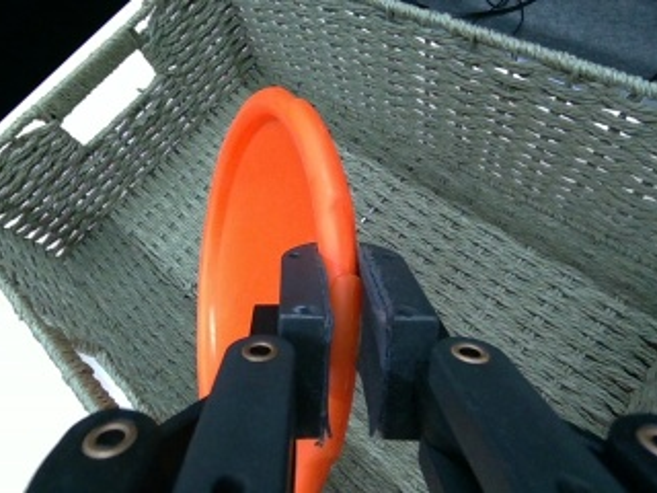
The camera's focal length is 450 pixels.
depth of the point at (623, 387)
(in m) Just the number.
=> 0.259
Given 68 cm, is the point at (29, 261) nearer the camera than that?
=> Yes
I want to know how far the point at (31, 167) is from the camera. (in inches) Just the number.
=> 11.9
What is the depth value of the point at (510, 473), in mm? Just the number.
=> 48
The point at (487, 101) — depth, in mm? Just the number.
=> 263
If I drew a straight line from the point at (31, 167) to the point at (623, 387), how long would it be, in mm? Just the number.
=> 400
